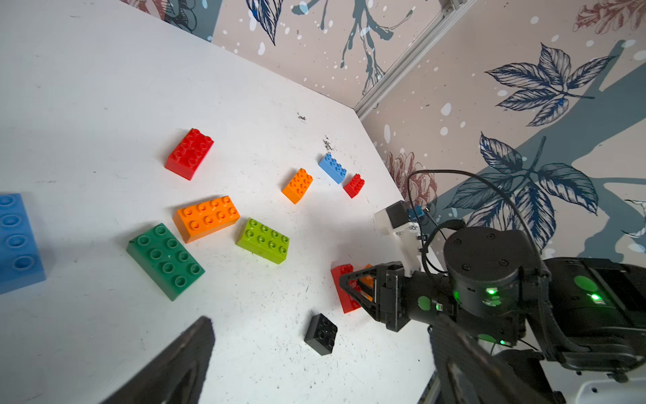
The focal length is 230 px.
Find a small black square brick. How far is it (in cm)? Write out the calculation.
Position in the image: (321, 331)
Edges: (307, 329), (334, 339)
Size in pixels = √((334 − 307)² + (339 − 329)²) = 29 px
Actual size ≈ 3.5 cm
Distance from the camera = focal length × actual size ÷ size in pixels = 230 × 3.5 ÷ 29 = 27.8 cm
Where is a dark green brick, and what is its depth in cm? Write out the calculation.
Position in the image: (155, 248)
Edges: (141, 234), (189, 286)
Size in pixels = √((189 − 141)² + (286 − 234)²) = 71 px
Actual size ≈ 6.2 cm
Distance from the camera = focal length × actual size ÷ size in pixels = 230 × 6.2 ÷ 71 = 20.1 cm
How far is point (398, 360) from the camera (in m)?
0.367
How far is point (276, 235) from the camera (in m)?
0.309
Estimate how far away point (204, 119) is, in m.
0.357
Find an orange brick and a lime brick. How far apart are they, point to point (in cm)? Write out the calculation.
Orange brick: pixel (205, 217), depth ≈ 25.5 cm
Lime brick: pixel (261, 240), depth ≈ 29.0 cm
Gap in the image plane ≈ 6.1 cm
Depth gap = 29.0 − 25.5 = 3.5 cm
Distance = √(gap in the image plane² + depth gap²) = √(6.1² + 3.5²) = 7.0 cm
